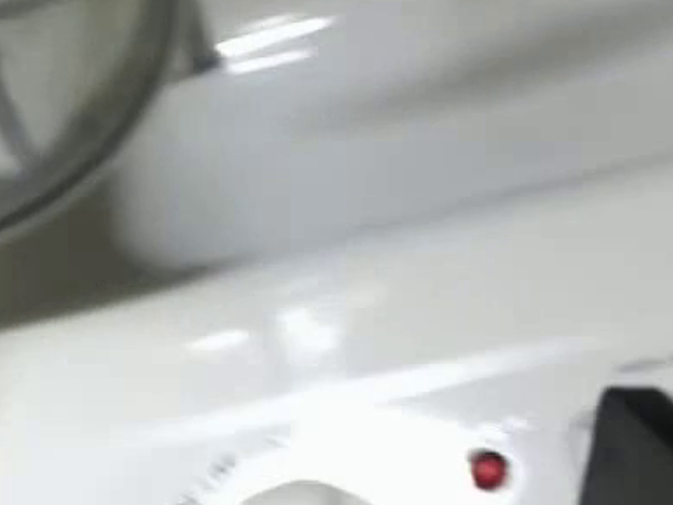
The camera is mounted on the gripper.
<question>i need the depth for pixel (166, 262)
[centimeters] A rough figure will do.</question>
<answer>39</answer>
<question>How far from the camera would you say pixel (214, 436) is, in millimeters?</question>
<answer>306</answer>
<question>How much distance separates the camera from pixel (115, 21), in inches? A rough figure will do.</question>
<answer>9</answer>
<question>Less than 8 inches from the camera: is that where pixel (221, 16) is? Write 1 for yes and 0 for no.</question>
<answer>0</answer>
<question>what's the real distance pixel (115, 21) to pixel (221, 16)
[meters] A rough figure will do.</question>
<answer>0.19</answer>
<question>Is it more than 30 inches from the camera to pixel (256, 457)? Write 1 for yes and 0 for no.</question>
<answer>0</answer>
